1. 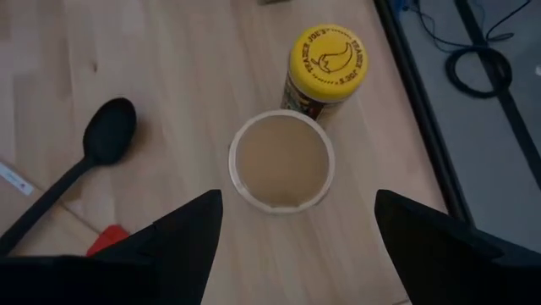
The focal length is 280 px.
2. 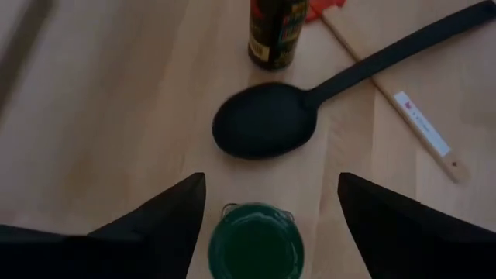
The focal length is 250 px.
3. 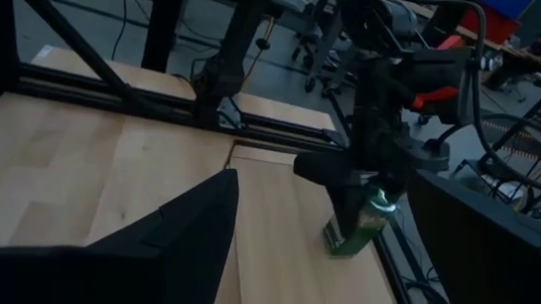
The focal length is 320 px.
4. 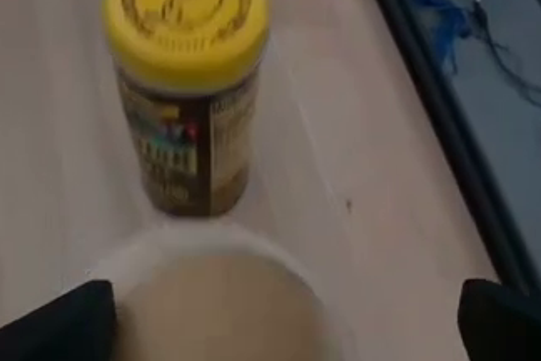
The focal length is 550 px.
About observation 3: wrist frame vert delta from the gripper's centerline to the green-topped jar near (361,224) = 192 mm down
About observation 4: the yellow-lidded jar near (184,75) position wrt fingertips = 25 mm left, 37 mm up, 61 mm forward
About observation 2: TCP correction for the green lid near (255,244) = 8 mm left, 26 mm down
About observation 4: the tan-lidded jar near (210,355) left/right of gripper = left
